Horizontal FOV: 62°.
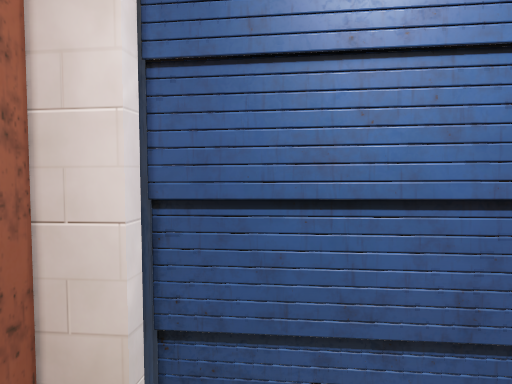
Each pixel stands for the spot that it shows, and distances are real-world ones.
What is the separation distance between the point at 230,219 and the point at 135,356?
0.686 metres

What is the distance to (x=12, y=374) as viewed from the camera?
1.623 metres

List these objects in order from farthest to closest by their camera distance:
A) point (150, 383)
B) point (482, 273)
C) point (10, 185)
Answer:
point (150, 383)
point (482, 273)
point (10, 185)

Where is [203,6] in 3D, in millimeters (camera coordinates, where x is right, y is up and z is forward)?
(-217, 766, 1775)

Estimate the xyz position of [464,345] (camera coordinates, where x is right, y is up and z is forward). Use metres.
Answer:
(0.881, -0.649, 1.817)

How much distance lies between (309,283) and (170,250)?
0.633 m

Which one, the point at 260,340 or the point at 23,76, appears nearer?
the point at 23,76

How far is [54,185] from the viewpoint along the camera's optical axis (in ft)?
5.611

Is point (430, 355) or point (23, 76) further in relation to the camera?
point (430, 355)

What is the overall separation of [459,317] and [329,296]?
534mm

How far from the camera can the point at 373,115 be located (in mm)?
1744

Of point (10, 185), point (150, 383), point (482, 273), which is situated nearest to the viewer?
point (10, 185)

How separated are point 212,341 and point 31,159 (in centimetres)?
110.1

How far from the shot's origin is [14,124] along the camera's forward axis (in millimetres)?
1635

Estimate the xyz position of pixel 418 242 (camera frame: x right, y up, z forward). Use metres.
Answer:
(0.674, -0.209, 1.783)

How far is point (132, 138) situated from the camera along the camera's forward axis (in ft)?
5.714

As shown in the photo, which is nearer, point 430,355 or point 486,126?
point 486,126

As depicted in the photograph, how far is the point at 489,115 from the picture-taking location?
1.685 metres

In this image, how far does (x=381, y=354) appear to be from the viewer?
1.869 meters

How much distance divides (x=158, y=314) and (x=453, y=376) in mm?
1311

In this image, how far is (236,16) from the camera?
176.0 cm

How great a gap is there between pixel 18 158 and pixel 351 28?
1394mm

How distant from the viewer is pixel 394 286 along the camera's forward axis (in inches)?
71.07
